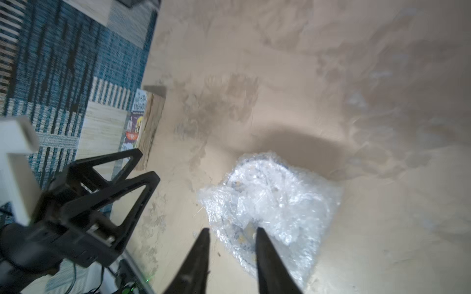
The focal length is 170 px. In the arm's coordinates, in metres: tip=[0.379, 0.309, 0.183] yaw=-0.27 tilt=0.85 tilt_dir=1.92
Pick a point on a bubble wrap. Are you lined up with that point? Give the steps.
Bubble wrap: at (275, 196)
Where the gripper would land, going straight down: (286, 212)
Gap right in the picture ~ -0.013 m
Gap up in the picture ~ 0.015 m
Picture right, in the arm's axes = (cos(yaw), sin(yaw)) = (cos(-0.27), sin(-0.27)) = (0.964, -0.267)
Picture up, in the arm's axes = (-sin(yaw), cos(yaw)) = (0.267, 0.964)
Move = gap right * picture right + gap up * picture up = -0.013 * (0.964, -0.267) + 0.015 * (0.267, 0.964) = (-0.009, 0.018) m
New position = tip + move = (0.379, 0.309) + (-0.009, 0.018) = (0.370, 0.327) m
Distance to move = sqrt((-0.009)**2 + 0.018**2) = 0.02012 m
Lined up (within 0.02 m)? 0.02012 >= 0.02, so no
